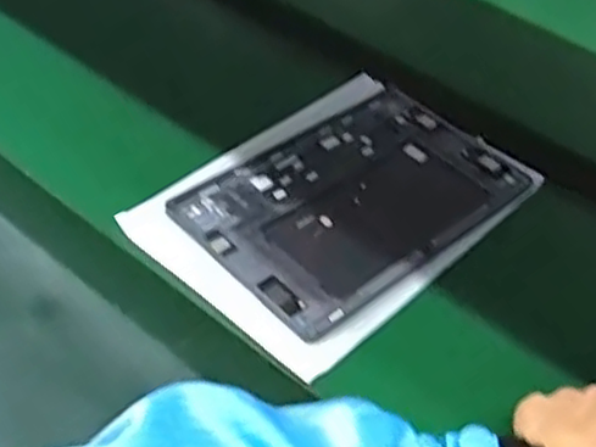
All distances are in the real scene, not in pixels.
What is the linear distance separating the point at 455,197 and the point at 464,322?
0.370 feet

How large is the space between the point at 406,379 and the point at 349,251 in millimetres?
110

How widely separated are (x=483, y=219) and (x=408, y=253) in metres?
0.078

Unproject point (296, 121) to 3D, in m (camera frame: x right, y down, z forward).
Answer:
(-0.001, -0.089, 0.715)

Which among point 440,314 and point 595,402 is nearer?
point 595,402

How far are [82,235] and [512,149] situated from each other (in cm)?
36.2

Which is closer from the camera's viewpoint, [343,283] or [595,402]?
[595,402]

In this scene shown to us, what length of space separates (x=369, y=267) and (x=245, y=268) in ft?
0.295

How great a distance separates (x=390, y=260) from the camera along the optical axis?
608 mm

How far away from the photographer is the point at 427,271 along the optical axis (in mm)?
605

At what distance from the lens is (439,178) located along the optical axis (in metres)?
0.682

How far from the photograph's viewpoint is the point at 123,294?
0.645 metres

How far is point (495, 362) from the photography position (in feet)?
1.890

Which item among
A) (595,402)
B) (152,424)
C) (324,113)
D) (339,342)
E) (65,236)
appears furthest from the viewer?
(324,113)

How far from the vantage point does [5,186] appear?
67.0 cm

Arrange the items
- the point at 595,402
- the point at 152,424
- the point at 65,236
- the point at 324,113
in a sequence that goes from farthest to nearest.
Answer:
the point at 324,113
the point at 65,236
the point at 595,402
the point at 152,424

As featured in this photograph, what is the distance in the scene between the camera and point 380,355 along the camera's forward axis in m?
0.555

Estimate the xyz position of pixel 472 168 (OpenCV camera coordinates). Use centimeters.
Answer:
(14.8, -4.7, 69.5)

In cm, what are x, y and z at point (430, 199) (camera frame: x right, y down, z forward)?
(10.7, -2.0, 66.0)

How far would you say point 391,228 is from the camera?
2.079ft

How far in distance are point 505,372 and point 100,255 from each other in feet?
1.048

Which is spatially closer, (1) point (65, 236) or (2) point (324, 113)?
(1) point (65, 236)

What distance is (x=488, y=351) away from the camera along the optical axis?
1.907 ft
